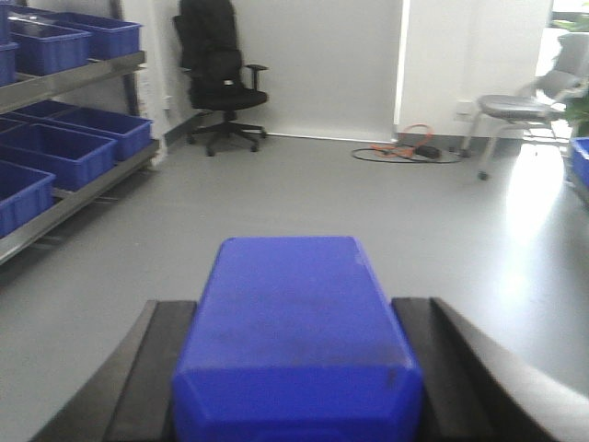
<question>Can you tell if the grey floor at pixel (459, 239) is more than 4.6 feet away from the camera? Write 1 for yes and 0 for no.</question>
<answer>1</answer>
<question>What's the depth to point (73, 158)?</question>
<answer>8.0 feet</answer>
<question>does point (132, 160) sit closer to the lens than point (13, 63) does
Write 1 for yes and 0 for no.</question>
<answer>0</answer>
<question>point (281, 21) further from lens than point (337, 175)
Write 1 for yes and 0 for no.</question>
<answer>1</answer>
